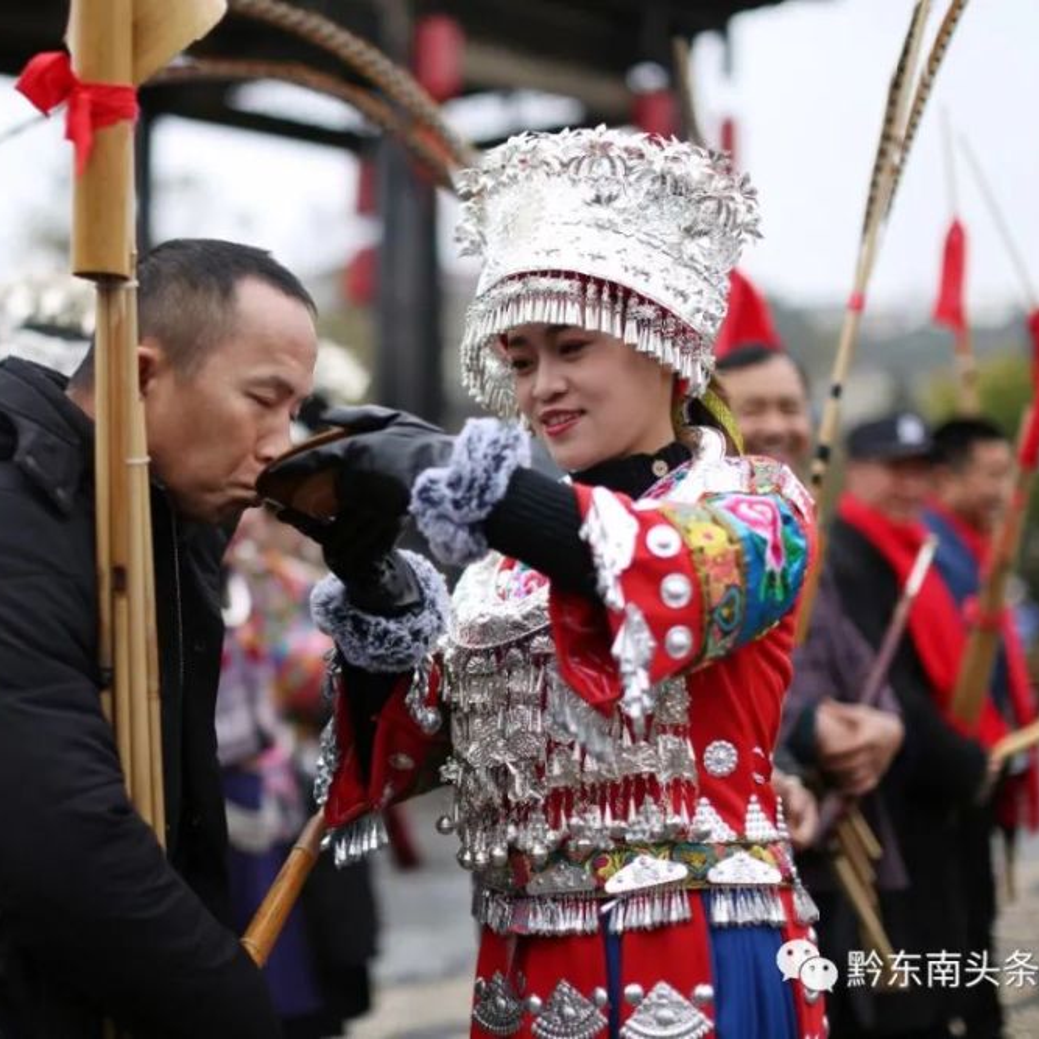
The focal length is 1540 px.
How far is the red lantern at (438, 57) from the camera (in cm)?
693.4
